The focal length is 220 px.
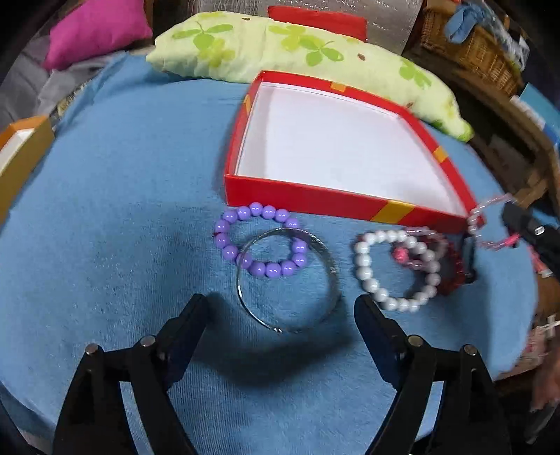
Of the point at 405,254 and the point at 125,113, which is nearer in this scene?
the point at 405,254

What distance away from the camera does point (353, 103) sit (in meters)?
0.287

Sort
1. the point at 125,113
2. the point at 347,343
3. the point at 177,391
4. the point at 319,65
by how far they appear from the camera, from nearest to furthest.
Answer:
the point at 177,391 → the point at 347,343 → the point at 125,113 → the point at 319,65

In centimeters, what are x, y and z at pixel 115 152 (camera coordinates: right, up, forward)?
(-17.9, 9.6, 16.8)

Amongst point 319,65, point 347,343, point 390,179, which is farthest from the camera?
point 319,65

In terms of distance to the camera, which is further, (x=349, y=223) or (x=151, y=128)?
(x=151, y=128)

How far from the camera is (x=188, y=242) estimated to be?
0.130m

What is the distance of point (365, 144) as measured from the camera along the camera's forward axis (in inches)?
8.54

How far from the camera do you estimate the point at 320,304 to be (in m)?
0.124

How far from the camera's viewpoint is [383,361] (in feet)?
0.234

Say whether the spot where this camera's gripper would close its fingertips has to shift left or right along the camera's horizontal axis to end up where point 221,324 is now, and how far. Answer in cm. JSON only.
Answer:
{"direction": "left", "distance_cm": 3.2}

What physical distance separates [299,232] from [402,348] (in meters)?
0.095

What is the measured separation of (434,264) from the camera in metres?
0.129

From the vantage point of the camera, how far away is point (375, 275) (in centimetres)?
13.8

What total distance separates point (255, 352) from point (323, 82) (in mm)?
366

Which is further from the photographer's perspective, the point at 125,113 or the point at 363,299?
the point at 125,113

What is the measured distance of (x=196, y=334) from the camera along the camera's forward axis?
0.090 meters

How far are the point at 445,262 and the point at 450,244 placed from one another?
0.075 feet

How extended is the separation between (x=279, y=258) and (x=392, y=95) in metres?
0.417

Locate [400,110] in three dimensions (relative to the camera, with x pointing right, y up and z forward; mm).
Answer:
(218, 235, 292)

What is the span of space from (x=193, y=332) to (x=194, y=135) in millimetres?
191

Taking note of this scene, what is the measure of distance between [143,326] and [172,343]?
0.169 ft

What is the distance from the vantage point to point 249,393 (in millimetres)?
93

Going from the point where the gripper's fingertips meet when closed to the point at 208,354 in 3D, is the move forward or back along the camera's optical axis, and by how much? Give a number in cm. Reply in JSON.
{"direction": "back", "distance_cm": 3.0}

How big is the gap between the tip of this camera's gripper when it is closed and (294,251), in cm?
3.0

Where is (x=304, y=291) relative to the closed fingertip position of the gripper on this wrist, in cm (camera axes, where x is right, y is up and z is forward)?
(1.5, 0.4, -0.4)

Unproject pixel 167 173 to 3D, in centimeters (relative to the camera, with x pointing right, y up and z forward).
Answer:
(-9.6, 5.7, 15.8)
